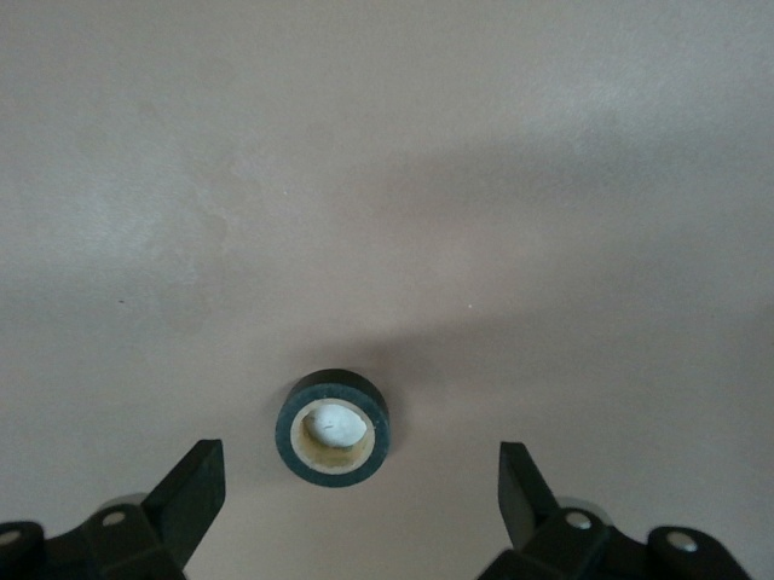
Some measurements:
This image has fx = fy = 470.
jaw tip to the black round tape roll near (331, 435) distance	7.3 centimeters
